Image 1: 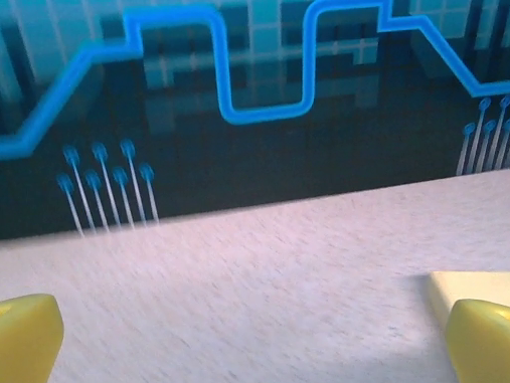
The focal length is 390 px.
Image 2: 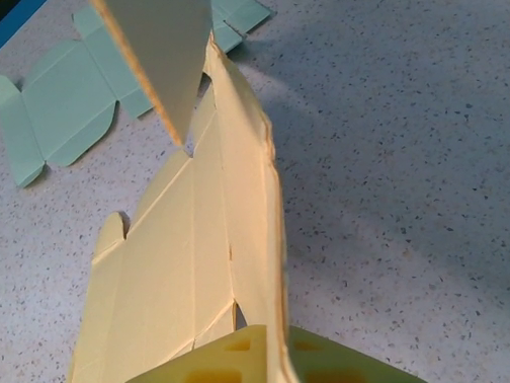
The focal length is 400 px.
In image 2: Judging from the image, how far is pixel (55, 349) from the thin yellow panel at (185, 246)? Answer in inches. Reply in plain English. roughly 6.8 inches
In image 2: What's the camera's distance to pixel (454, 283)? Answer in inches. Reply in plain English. About 9.2 inches.
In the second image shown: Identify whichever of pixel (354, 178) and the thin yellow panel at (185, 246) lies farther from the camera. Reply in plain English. Pixel (354, 178), I'd say.
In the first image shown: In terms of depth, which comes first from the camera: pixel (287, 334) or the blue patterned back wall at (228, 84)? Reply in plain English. Pixel (287, 334) is closer to the camera.
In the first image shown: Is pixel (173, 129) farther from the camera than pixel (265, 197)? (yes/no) No
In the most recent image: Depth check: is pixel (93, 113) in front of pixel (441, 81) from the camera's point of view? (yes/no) No
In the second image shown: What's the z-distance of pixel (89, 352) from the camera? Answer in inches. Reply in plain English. Approximately 11.1 inches.
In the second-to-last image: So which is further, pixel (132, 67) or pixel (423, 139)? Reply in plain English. Pixel (423, 139) is the farther one.
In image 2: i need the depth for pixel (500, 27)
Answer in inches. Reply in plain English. The camera is 11.8 inches from pixel (500, 27).
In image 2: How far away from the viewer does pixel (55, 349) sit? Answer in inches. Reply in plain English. Somewhere near 12.4 inches.
